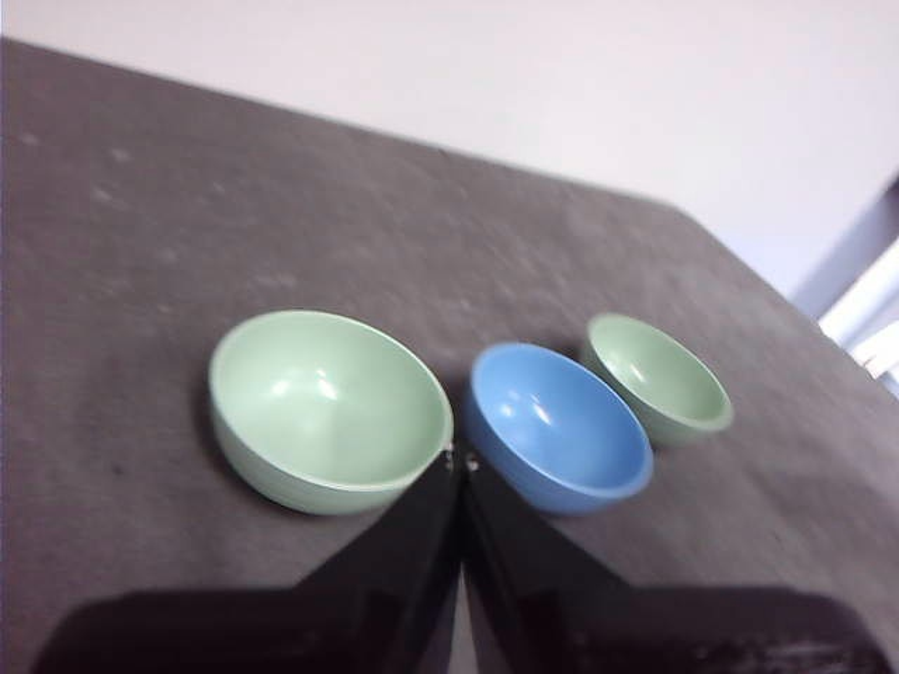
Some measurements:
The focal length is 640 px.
Is the blue bowl at pixel (544, 420) leftwards compared to the claw?
No
How far must I push the gripper forward so the fingertips line up with the blue bowl at pixel (544, 420) (millimeters)?
Approximately 323 millimetres
